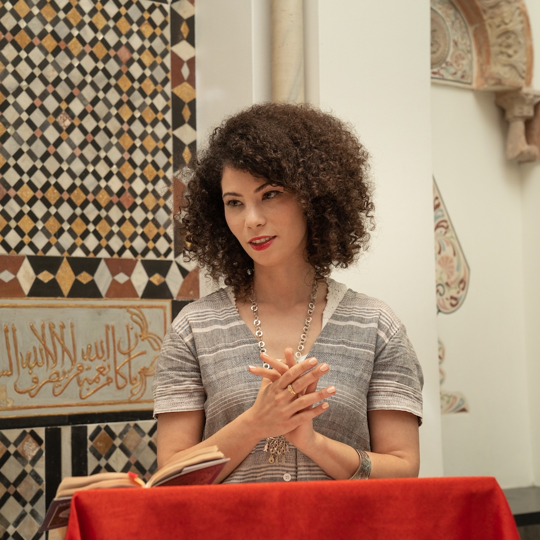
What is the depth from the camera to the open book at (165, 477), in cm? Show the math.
Opposite edges: (46, 511), (228, 459)
True size parallel to the image plane ~ 33.8 cm
Apparent size = sqrt((228 - 46)**2 + (511 - 459)**2) = 189 px
Focal length ~ 680 px
Depth = focal length * true size / apparent size = 680 * 33.8 / 189 = 121.6 cm
